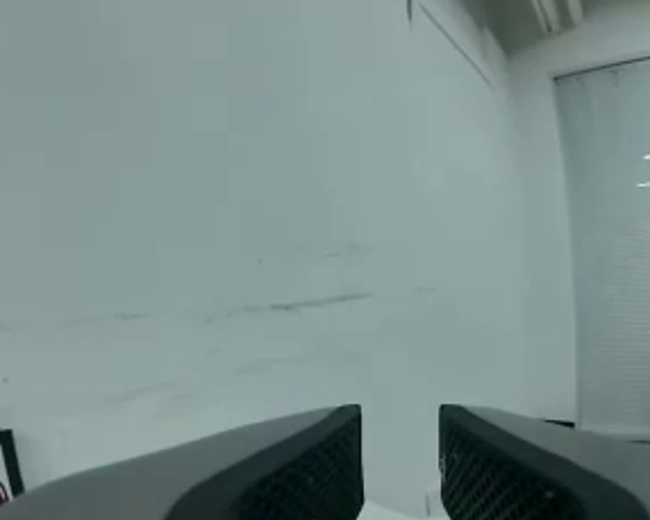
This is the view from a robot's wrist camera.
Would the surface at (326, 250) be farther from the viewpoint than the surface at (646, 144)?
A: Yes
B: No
B
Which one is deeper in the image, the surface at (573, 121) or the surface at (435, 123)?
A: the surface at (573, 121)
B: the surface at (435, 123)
A
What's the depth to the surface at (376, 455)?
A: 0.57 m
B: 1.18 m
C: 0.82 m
C
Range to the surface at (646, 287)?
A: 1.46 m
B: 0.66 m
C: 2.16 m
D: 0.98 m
A
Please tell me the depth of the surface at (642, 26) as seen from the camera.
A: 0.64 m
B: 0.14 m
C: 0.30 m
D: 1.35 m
D
